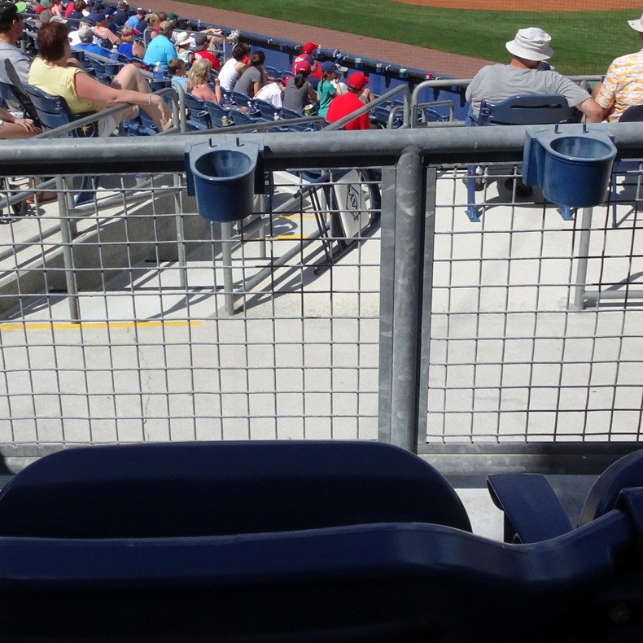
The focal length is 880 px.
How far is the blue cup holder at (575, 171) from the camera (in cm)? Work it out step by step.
Edges: (523, 153), (617, 153)
Actual size ≈ 19.1 cm
Size in the image = 617 − 523 = 94 px
Depth = focal length × actual size / size in the image = 880 × 19.1 / 94 = 178.8 cm
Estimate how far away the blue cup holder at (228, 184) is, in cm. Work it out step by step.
Edges: (223, 137), (223, 222)
Actual size ≈ 17.8 cm
Size in the image = 222 − 137 = 85 px
Depth = focal length × actual size / size in the image = 880 × 17.8 / 85 = 184.3 cm
